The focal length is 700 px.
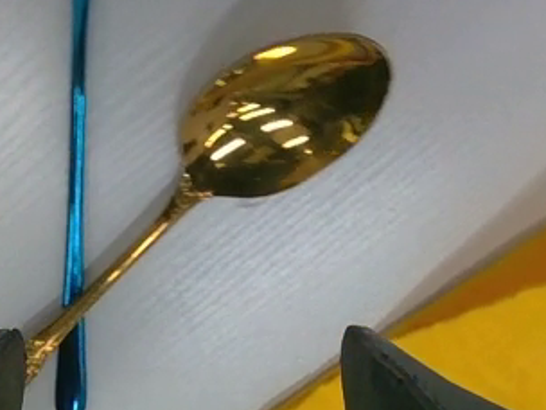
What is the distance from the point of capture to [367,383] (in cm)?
13.1

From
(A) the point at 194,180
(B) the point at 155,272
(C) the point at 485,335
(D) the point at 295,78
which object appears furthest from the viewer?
(C) the point at 485,335

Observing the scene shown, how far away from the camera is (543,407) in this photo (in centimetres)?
27.4

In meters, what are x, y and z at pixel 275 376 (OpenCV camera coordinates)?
(0.001, 0.063, 0.256)

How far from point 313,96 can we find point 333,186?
0.046m

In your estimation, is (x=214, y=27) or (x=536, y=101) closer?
(x=214, y=27)

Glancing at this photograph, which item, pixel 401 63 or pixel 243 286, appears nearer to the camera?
pixel 401 63

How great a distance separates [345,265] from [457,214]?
0.127ft

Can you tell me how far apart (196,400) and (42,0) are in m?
0.149

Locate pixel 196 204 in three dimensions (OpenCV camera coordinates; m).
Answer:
(-0.024, 0.000, 0.221)

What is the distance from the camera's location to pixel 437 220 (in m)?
0.235

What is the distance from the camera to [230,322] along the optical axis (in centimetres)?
24.3

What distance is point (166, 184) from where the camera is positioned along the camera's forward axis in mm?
217

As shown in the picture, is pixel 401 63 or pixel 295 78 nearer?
pixel 295 78

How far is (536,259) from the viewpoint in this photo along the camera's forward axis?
0.245m

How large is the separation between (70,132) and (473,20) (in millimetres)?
119

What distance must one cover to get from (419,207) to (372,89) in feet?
0.193

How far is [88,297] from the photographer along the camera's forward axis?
0.743 ft

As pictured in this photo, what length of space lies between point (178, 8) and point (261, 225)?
72 mm

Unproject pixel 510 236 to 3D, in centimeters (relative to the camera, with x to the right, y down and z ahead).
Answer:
(7.7, 1.1, 24.2)

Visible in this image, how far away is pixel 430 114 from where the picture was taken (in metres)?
0.219

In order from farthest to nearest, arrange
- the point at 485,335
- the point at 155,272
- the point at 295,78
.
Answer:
1. the point at 485,335
2. the point at 155,272
3. the point at 295,78

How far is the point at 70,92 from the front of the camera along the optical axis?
0.656ft
